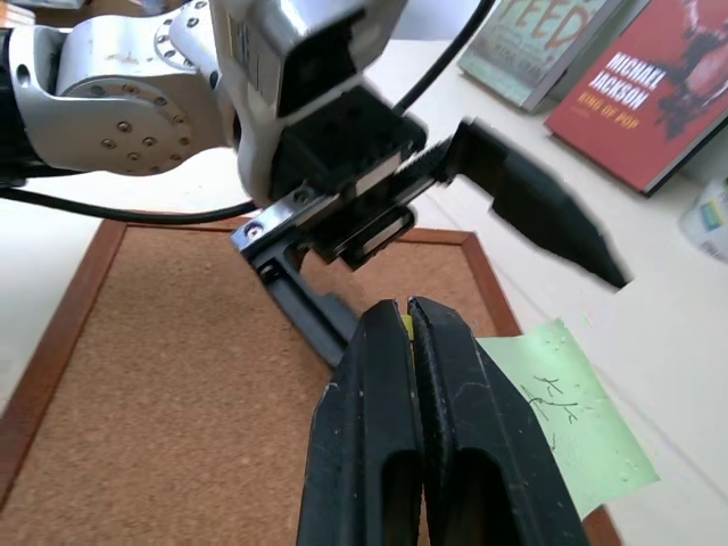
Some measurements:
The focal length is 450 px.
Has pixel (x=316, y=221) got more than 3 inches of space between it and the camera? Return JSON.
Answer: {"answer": true}
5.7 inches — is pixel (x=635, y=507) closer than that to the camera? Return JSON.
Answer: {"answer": false}
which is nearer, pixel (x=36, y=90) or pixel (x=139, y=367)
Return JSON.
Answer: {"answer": "pixel (x=36, y=90)"}
